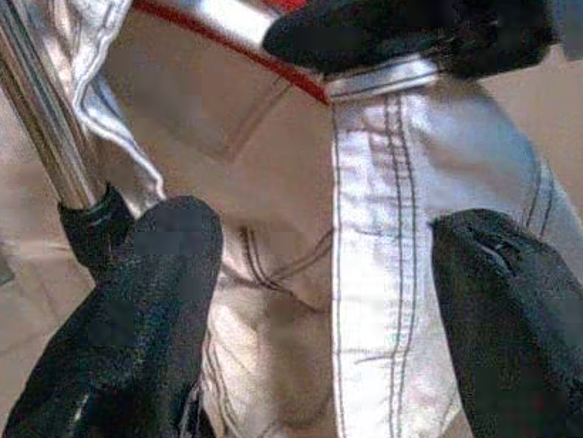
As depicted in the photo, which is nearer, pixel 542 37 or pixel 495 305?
pixel 495 305

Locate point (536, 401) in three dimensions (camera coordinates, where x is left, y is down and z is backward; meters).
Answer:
(-0.028, 0.020, -0.067)

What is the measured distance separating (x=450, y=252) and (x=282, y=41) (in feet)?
0.458

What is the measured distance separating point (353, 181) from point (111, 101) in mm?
105

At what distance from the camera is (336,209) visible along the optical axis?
225mm

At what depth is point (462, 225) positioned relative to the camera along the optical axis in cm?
9.2

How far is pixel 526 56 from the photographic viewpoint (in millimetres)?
185

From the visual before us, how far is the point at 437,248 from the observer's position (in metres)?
0.102

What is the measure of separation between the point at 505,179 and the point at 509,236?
0.143 m

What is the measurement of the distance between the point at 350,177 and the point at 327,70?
0.135ft

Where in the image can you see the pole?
(14,73)

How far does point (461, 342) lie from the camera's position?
0.296 ft

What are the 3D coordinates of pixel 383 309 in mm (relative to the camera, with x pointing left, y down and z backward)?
(-34, 34, -221)

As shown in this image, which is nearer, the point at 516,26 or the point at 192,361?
the point at 192,361

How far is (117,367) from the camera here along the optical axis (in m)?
0.061

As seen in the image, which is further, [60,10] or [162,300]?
[60,10]

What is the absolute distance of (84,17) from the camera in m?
0.220

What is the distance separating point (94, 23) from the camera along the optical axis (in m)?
0.219
